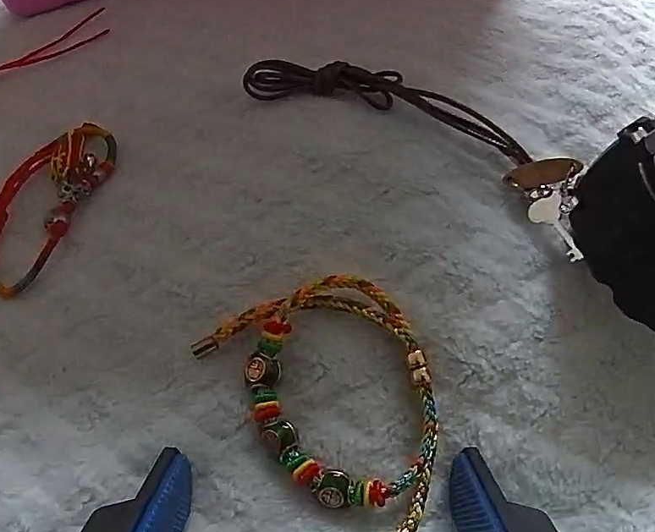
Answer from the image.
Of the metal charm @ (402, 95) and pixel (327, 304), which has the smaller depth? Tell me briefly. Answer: Pixel (327, 304), I think.
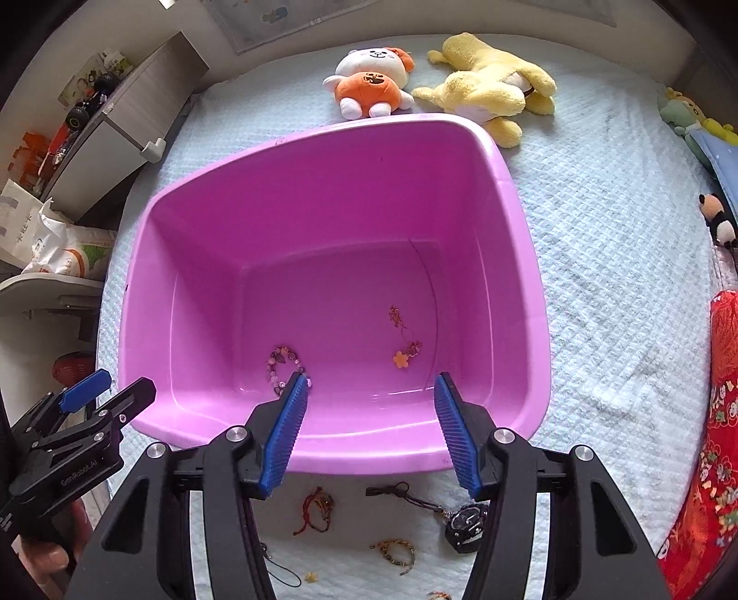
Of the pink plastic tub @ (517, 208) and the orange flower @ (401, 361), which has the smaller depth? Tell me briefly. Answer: The pink plastic tub, I think.
